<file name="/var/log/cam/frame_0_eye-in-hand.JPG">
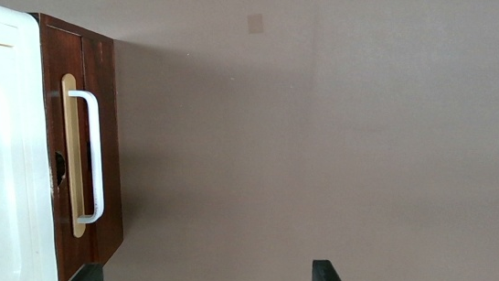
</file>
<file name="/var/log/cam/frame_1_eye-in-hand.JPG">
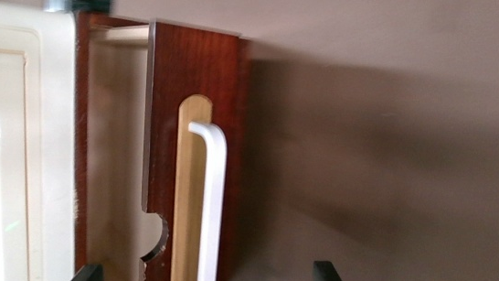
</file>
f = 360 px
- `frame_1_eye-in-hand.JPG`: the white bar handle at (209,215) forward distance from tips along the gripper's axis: 9.3 centimeters
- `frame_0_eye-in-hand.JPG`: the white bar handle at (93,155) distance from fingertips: 32.5 centimeters
